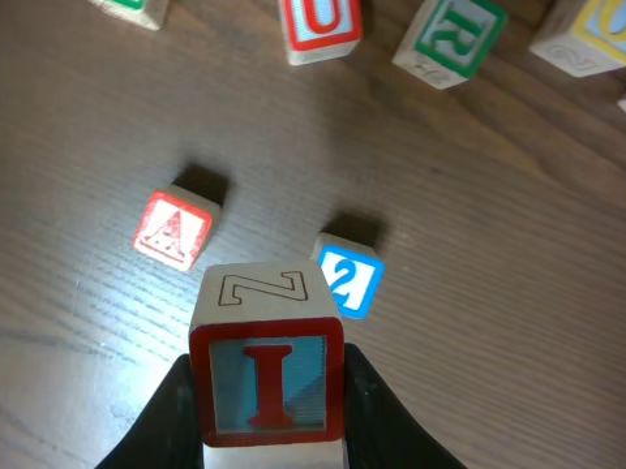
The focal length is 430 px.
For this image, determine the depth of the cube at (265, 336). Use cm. Around 8.1 cm.
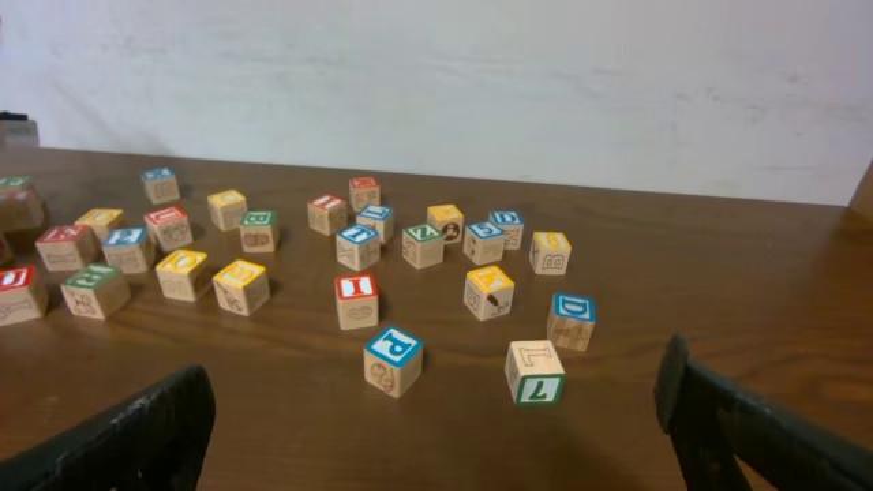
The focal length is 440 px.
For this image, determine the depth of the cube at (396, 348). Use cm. Around 29.2 cm.
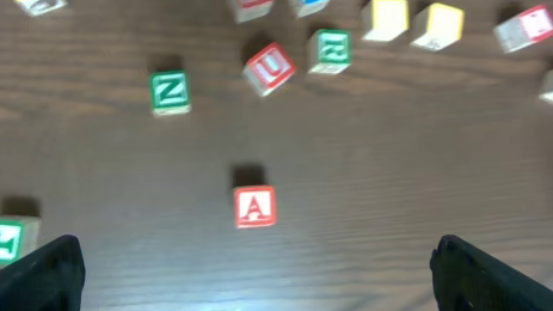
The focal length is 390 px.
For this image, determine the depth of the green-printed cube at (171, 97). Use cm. Around 30.5 cm.
